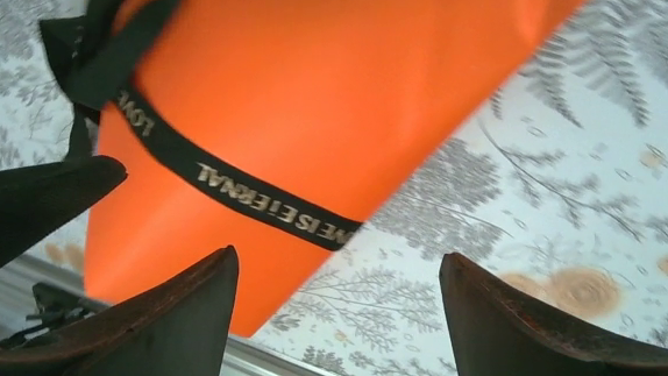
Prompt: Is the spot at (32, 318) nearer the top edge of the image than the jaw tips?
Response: No.

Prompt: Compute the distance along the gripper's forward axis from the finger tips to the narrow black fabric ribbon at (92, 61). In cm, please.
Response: Around 16.3cm forward.

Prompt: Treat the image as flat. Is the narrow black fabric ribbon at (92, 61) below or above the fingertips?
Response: In the image, the narrow black fabric ribbon at (92, 61) is above the fingertips.

